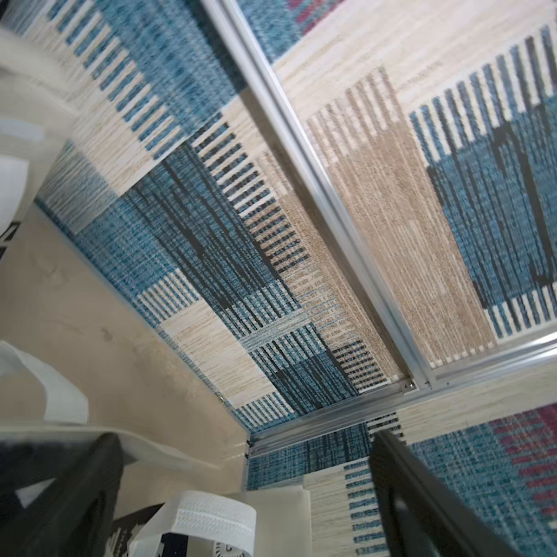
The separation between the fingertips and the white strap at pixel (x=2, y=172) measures 20.1 cm.
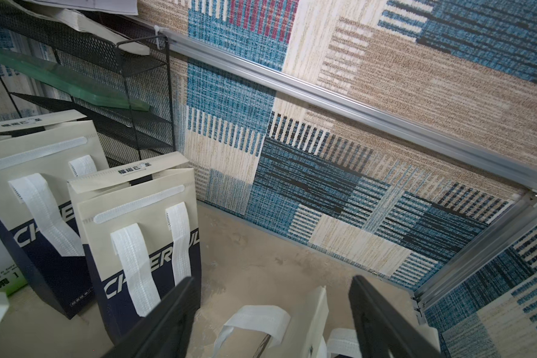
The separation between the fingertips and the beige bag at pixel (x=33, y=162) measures 32.6 cm.
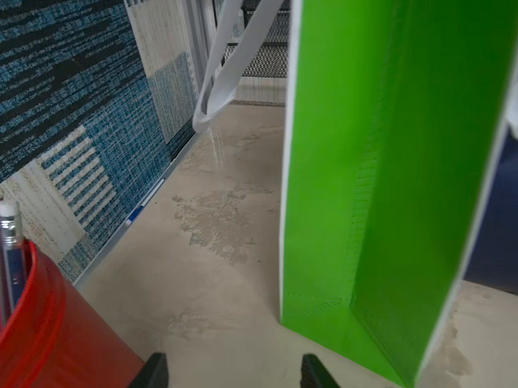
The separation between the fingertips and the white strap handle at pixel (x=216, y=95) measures 15.2 cm.
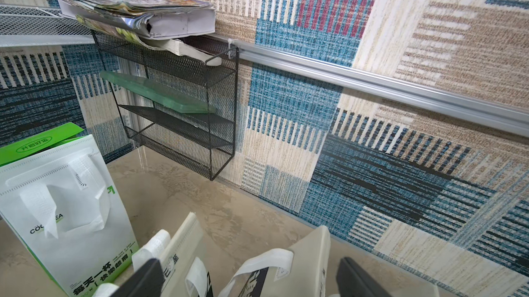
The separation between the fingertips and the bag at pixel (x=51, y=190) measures 32.6 cm.
